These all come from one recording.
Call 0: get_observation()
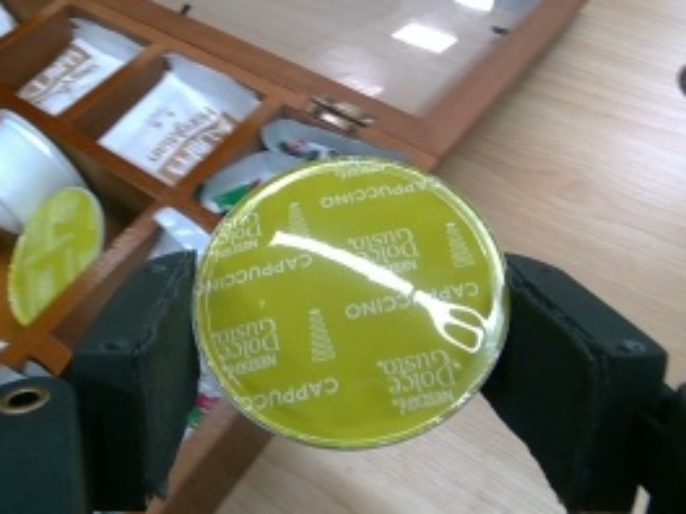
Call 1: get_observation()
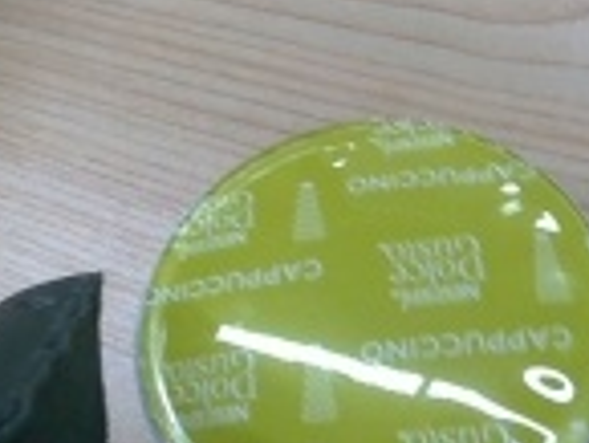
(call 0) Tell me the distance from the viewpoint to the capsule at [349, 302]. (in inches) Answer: 3.4in
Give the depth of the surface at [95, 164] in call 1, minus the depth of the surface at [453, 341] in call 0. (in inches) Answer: 2.8in
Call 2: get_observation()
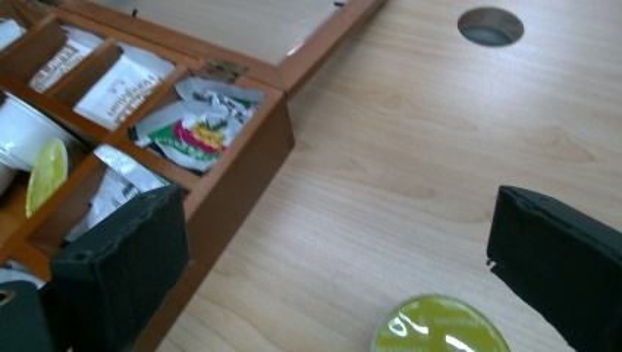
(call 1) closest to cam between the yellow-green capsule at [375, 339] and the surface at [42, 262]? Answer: The yellow-green capsule at [375, 339]
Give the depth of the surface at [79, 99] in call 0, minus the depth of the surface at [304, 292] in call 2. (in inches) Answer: 1.8in
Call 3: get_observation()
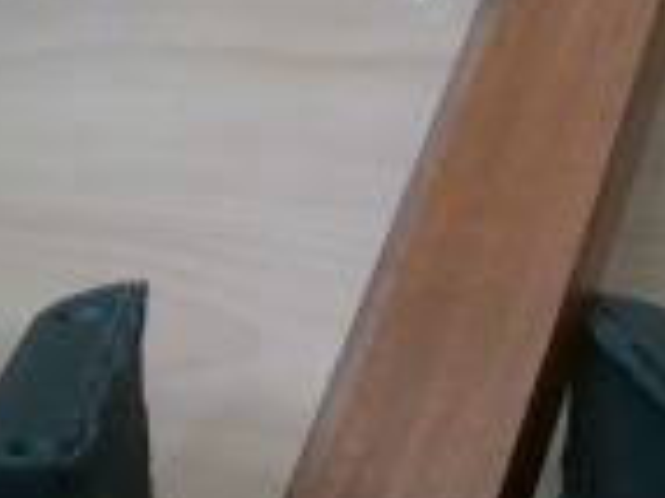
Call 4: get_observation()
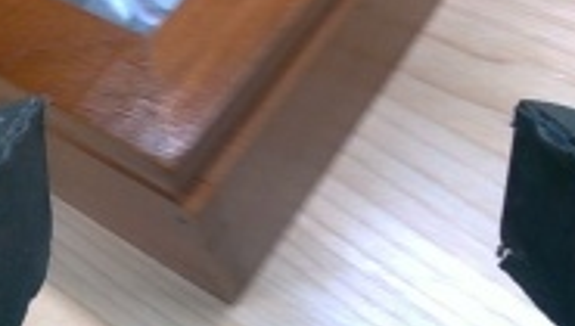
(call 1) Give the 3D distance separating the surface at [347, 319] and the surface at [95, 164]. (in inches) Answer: 3.4in
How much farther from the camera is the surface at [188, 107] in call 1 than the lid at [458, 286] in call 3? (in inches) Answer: 2.8in
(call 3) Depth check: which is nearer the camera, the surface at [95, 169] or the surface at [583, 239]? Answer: The surface at [583, 239]
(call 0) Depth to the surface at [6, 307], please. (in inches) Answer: 8.6in
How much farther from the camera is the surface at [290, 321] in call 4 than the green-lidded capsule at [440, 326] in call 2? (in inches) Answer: 1.5in
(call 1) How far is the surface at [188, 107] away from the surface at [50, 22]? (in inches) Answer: 1.5in
